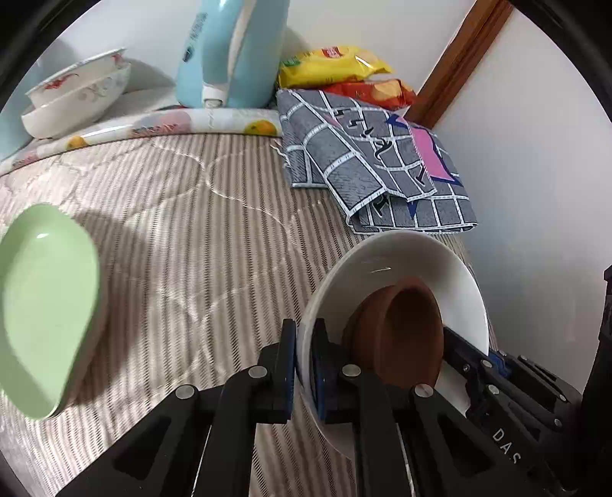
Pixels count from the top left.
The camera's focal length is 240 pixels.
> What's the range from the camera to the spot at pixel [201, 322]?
0.146 m.
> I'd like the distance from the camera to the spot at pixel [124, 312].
0.128 m.
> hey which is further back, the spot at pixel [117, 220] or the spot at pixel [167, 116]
The spot at pixel [167, 116].
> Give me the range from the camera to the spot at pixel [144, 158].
0.191 m.
